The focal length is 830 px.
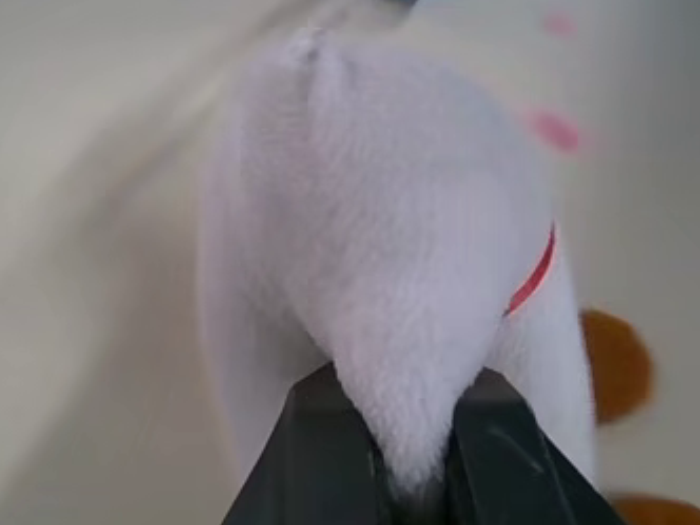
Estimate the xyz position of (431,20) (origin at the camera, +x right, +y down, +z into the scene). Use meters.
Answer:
(0.017, -0.050, 0.175)

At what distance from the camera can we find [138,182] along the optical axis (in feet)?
0.46

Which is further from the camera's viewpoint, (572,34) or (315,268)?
(572,34)

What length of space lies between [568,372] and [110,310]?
0.224 ft

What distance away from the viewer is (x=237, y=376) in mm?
109

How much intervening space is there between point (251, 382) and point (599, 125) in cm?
9.8

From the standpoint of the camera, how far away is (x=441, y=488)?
7.0 cm

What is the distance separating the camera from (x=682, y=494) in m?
0.13

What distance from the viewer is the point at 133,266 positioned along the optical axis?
13.2 cm

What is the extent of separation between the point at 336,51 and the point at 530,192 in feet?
0.09

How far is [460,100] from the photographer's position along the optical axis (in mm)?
98

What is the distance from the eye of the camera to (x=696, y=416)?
0.445ft

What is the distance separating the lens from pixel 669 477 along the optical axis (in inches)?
5.09

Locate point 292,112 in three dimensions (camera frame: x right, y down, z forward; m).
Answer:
(-0.007, -0.017, 0.097)

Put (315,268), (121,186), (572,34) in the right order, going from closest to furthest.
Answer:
(315,268)
(121,186)
(572,34)

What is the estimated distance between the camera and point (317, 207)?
0.09 metres

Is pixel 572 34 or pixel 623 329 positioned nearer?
pixel 623 329

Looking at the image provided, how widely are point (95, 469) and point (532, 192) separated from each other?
0.07 metres

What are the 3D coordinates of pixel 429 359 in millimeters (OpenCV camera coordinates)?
(7, 9, 74)

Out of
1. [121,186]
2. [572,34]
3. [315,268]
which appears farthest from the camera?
[572,34]
